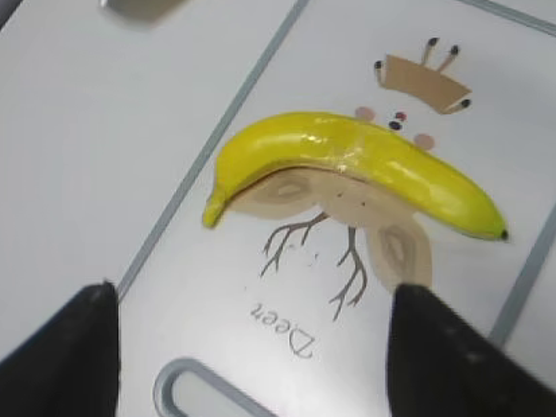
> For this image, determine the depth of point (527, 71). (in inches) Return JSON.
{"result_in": 16.6}
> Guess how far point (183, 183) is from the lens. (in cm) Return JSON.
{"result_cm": 45.0}
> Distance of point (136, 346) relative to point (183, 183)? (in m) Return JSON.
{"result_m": 0.111}
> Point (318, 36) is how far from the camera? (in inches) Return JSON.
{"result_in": 17.9}
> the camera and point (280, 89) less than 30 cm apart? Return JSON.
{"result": false}
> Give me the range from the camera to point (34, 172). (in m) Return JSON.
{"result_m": 0.483}
